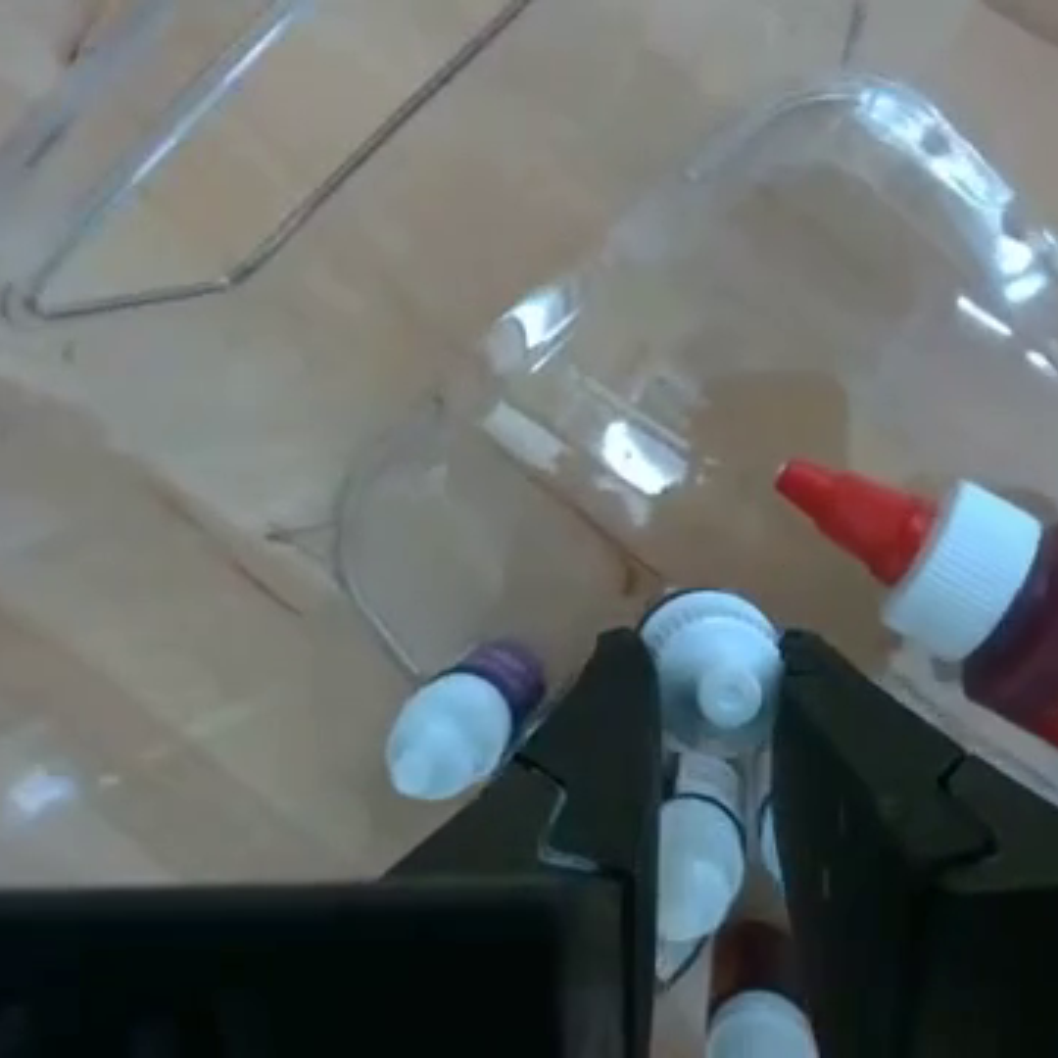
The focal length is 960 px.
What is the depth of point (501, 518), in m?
0.189
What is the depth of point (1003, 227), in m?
0.173
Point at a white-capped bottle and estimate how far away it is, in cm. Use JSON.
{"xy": [712, 636], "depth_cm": 10.1}
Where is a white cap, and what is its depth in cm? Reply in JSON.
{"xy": [953, 598], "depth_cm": 14.7}
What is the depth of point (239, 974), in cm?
3.5
